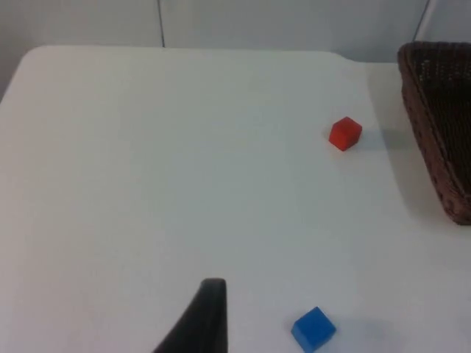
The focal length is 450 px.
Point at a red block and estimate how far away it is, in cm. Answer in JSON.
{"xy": [344, 134], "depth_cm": 57.4}
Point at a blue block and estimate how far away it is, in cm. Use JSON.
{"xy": [313, 329], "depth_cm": 42.3}
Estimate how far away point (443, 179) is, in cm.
51.6
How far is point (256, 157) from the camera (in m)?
0.580
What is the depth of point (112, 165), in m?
0.563
